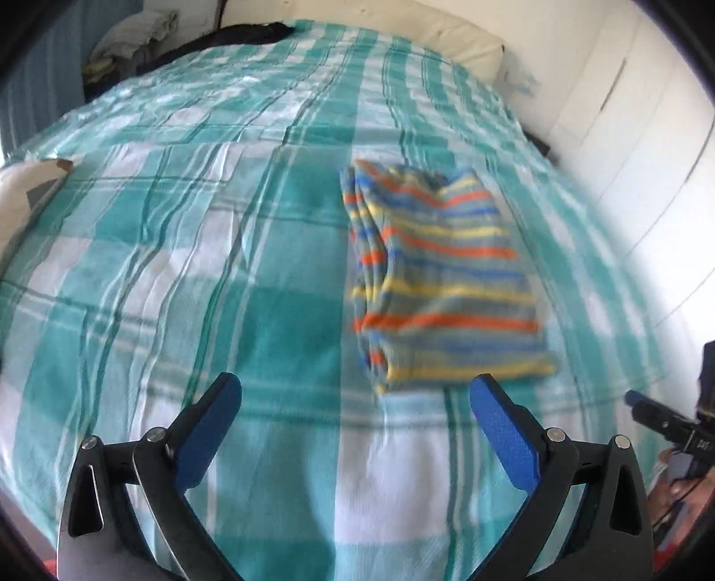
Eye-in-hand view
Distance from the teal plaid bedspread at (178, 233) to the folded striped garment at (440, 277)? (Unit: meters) 0.25
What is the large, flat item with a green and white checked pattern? A bedspread
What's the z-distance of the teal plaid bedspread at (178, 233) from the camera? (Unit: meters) 0.22
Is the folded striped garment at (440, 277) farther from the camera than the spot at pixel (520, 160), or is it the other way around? spot at pixel (520, 160)
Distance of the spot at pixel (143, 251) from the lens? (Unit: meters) 0.20
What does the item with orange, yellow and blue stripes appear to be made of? It appears to be made of soft fabric.
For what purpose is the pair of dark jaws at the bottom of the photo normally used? They are normally used for gripping and picking up objects.
